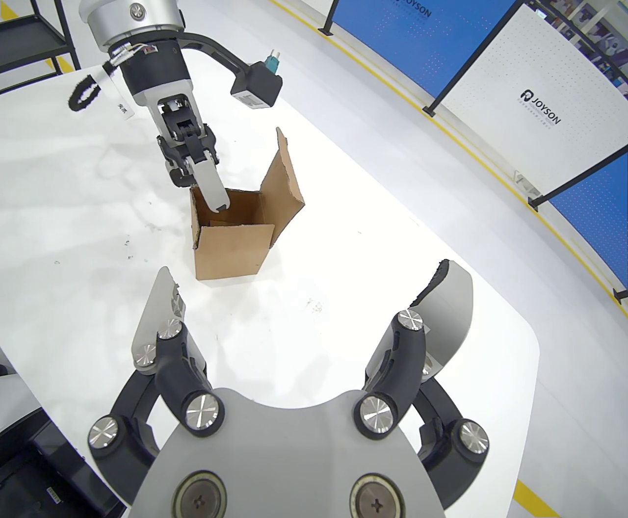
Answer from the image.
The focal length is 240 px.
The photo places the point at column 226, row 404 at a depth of 60mm.
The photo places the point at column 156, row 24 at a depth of 177mm.
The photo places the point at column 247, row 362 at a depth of 277mm.
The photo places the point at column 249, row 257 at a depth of 284mm.
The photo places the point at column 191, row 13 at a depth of 1694mm.
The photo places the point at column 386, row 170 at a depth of 1610mm.
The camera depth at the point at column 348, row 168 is 487mm.
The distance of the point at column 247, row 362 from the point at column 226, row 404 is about 239mm.
